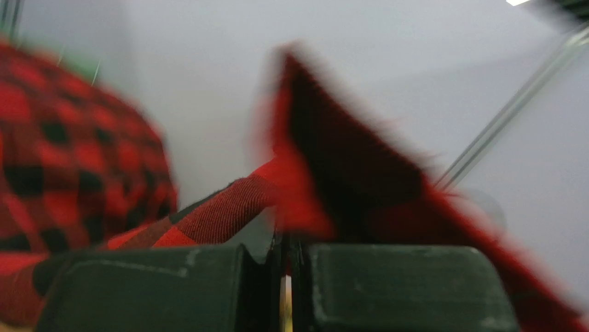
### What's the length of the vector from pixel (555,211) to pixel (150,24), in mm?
I get 1081 millimeters.

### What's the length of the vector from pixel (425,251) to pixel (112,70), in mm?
I get 979 millimeters.

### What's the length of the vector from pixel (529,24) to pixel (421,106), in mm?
I get 264 millimeters.

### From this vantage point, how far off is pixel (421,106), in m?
0.695 meters.

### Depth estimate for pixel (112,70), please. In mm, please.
Maybe 822 millimeters.

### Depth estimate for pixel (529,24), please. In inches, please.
The depth is 24.4 inches.

